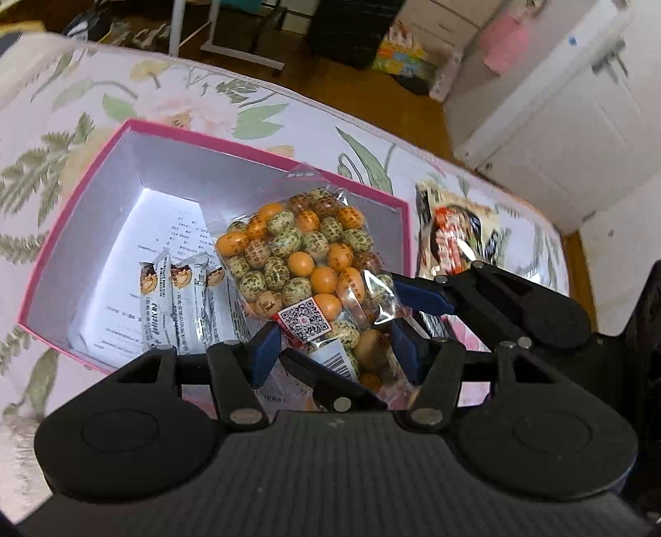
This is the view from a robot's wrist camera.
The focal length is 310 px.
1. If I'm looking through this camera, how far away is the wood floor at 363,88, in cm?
131.7 centimetres.
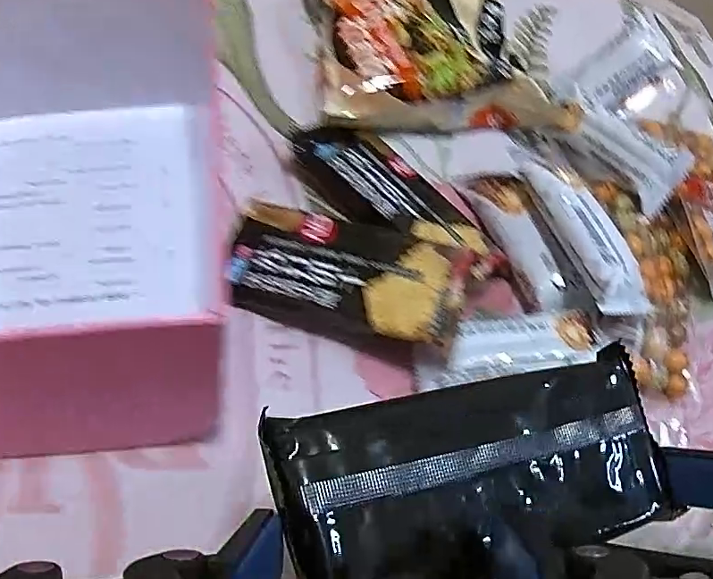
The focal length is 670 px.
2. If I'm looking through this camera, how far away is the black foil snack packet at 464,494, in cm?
16.2 centimetres.
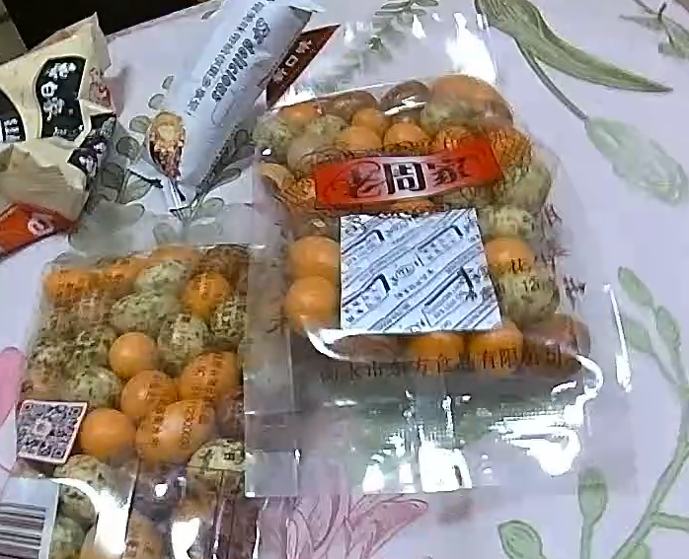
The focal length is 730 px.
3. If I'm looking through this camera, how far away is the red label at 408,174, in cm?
22.4 centimetres.
